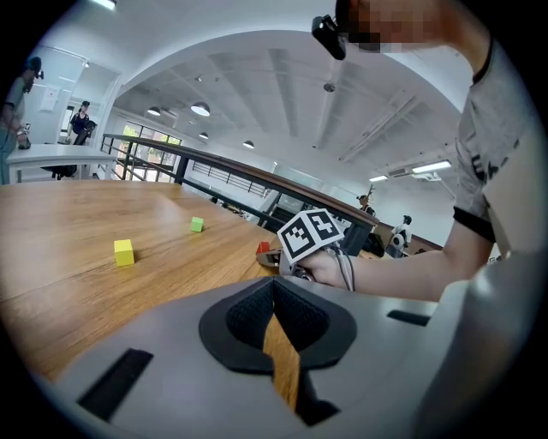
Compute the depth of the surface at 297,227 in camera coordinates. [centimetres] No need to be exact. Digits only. 21
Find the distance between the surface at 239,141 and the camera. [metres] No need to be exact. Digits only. 5.32
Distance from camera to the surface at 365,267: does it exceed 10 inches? No.
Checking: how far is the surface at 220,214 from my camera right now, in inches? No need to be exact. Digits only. 20
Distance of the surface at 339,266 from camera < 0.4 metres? Yes.
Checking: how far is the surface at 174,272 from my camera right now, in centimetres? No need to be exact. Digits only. 18
